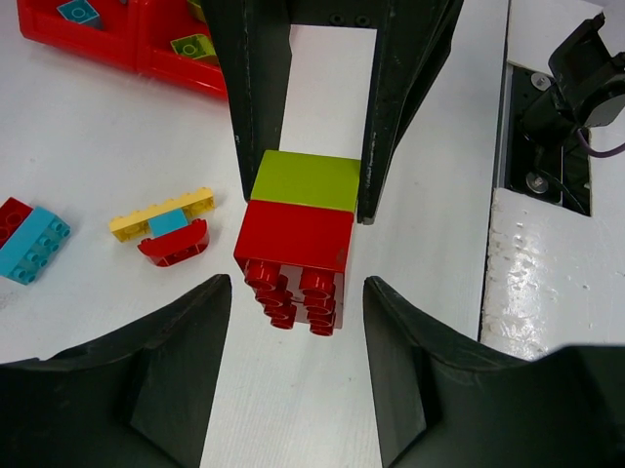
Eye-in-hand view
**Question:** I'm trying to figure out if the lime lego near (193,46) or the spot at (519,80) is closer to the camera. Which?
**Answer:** the lime lego near (193,46)

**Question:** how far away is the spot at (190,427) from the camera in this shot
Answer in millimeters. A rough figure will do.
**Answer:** 102 millimetres

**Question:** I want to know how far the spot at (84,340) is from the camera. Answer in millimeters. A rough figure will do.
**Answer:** 327 millimetres

